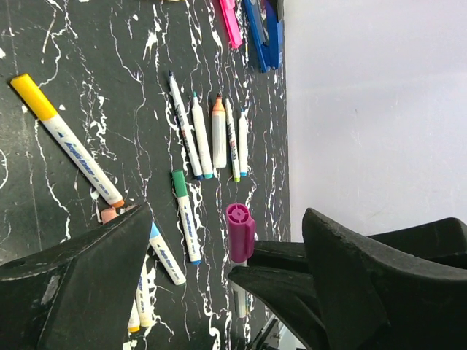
**Question:** the purple pen cap @ column 241, row 222 how wide
**Answer:** about 1.4 cm

